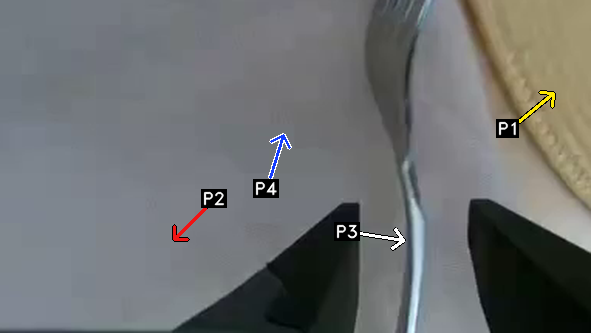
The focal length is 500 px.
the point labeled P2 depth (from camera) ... 13 centimeters
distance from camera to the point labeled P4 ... 13 centimeters
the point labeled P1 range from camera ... 14 centimeters
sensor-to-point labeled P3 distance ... 15 centimeters
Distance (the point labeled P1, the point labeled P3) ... 6 centimeters
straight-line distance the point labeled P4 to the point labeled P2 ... 4 centimeters
